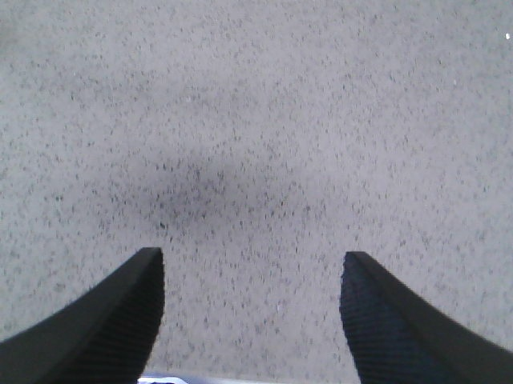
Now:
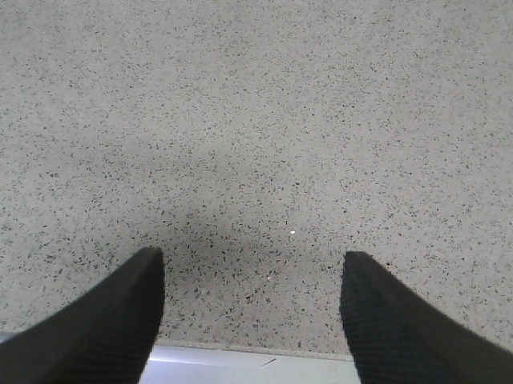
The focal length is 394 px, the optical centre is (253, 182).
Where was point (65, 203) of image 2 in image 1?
[73, 228]
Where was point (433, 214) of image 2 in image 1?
[444, 241]
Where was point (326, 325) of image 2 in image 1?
[333, 356]
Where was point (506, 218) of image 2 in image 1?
out of view
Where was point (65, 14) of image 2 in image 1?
[63, 10]
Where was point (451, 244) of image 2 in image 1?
[461, 273]
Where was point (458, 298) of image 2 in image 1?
hidden
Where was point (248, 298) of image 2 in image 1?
[256, 328]
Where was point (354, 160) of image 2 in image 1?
[367, 181]
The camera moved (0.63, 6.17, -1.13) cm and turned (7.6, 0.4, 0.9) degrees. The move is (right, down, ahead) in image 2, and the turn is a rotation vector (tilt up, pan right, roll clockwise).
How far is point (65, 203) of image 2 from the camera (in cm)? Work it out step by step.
Same point in image 1: (73, 228)
Lens distortion: small
Without the rotation = (73, 228) rotated by (-7.6, -0.4, -0.9) degrees = (66, 285)
Parallax in y = 285 - 203 = 82 px
Pixels from centre = 285 - 182 = 103 px
Depth = (focal length * move down - pixels from centre * move ahead) / parallax = (394 * 6.17 - 103 * (-1.13)) / 82 = (2430.98 - (-116.39)) / 82 = 2547.37 / 82 = 31.1 cm
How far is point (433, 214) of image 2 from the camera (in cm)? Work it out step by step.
Same point in image 1: (444, 241)
Lens distortion: small
Without the rotation = (444, 241) rotated by (-7.6, -0.4, -0.9) degrees = (447, 292)
Parallax in y = 292 - 214 = 78 px
Pixels from centre = 292 - 182 = 110 px
Depth = (focal length * move down - pixels from centre * move ahead) / parallax = (394 * 6.17 - 110 * (-1.13)) / 78 = (2430.98 - (-124.3)) / 78 = 2555.28 / 78 = 32.8 cm
